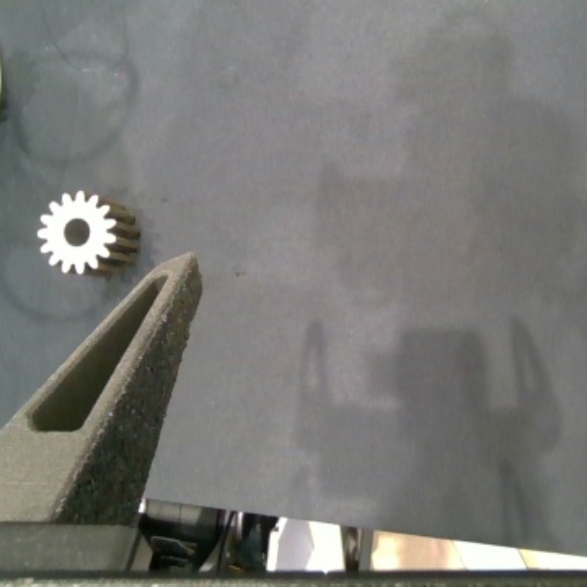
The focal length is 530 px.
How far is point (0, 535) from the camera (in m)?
0.061
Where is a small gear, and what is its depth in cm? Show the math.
Pixel: (88, 233)
Edge pixels: (84, 272), (93, 196)
Size in the image = sqrt((93 - 84)^2 + (272 - 196)^2) = 77 px
Real size: about 3.9 cm
Distance from the camera = focal length * real size / size in the image = 530 * 3.9 / 77 = 26.8 cm
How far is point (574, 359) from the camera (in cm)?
26.1
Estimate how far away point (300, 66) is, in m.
0.284
